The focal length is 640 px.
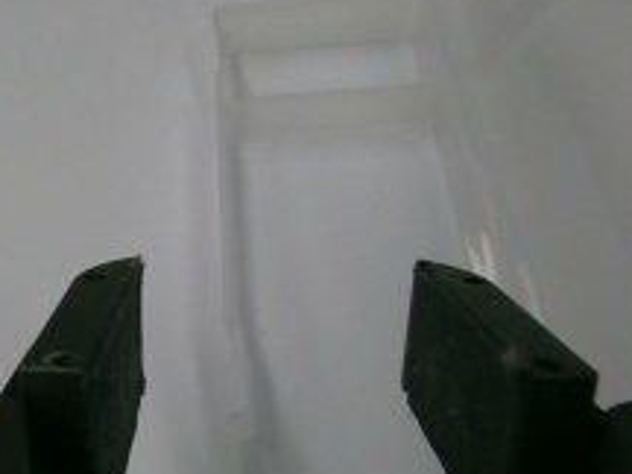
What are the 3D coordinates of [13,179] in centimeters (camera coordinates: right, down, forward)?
(-10.0, -1.9, 19.9)

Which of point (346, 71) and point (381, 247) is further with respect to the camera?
point (346, 71)

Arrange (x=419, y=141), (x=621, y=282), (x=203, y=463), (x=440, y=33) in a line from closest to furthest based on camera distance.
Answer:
(x=203, y=463), (x=621, y=282), (x=419, y=141), (x=440, y=33)

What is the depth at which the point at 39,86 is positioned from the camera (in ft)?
0.725

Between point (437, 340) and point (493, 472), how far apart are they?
2.1cm

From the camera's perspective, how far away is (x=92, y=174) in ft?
0.662

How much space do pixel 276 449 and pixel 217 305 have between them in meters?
0.043

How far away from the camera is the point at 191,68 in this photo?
0.744 feet

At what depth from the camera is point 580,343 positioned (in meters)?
0.180

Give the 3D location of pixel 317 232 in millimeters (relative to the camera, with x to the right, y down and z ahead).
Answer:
(0, -1, 194)

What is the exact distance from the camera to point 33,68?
0.740 ft

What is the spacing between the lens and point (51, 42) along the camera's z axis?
23.2 cm

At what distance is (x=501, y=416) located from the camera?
0.077 metres

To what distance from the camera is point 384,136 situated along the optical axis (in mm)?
213

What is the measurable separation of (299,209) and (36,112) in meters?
0.102

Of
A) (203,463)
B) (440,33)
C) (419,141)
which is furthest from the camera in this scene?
(440,33)

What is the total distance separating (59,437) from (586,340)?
150 millimetres

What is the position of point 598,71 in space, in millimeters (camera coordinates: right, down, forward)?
(85, -51, 214)

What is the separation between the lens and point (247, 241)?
191 mm

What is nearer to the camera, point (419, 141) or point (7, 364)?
point (7, 364)

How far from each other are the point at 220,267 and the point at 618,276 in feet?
0.364

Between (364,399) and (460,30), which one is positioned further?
(460,30)

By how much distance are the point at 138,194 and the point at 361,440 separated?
0.330ft
